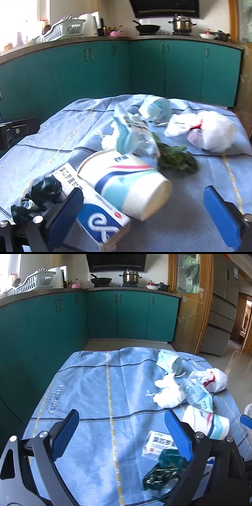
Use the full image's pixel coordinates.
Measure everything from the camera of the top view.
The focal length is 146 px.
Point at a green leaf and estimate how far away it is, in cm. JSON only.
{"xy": [177, 158], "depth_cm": 19.3}
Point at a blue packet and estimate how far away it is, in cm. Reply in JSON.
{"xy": [125, 132], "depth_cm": 16.0}
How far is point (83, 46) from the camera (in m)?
0.792
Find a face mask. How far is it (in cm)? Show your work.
Position in the image: (157, 106)
Opposite edges: (150, 121), (162, 97)
Size in the image = √((162 - 150)² + (121 - 97)²) = 27 px
True size ≈ 5.8 cm
Distance = focal length · true size / size in the image = 146 · 5.8 / 27 = 31.4 cm
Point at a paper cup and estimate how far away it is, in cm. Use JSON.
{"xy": [127, 182], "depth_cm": 13.7}
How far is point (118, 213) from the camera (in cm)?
13.4
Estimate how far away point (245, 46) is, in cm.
94.1
